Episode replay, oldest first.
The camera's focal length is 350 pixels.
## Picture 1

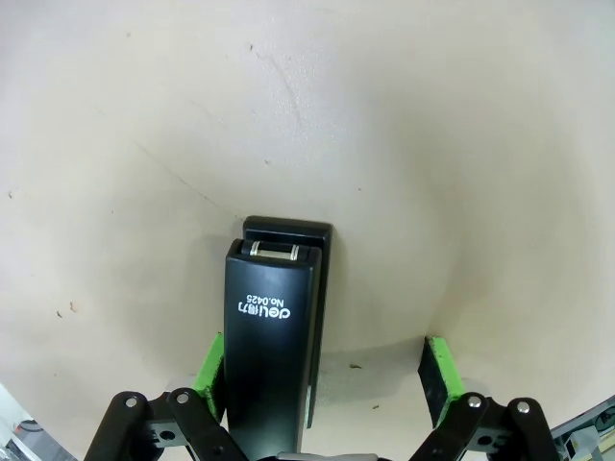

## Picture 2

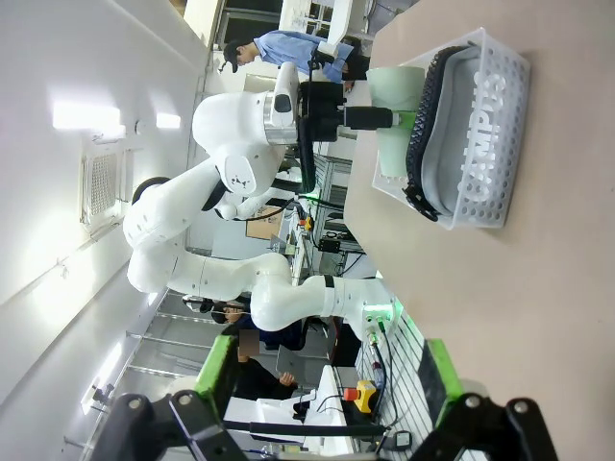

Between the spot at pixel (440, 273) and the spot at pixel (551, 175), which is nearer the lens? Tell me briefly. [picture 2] The closer one is the spot at pixel (551, 175).
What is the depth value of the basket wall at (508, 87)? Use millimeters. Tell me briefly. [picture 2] 297 mm from the camera.
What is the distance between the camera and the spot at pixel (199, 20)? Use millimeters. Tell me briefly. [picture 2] 4394 mm from the camera.
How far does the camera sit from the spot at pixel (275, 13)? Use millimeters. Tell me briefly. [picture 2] I'd estimate 4628 mm.
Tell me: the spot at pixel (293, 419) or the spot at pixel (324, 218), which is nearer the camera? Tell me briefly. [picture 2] Going with the spot at pixel (293, 419).
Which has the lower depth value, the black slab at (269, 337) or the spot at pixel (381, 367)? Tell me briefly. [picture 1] That would be the black slab at (269, 337).
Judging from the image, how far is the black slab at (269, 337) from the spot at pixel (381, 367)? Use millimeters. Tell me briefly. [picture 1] ~75 mm
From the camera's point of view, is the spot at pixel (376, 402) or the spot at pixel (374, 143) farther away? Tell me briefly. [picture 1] That's the spot at pixel (376, 402).
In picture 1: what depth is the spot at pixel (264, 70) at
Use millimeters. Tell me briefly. The depth is 109 mm.
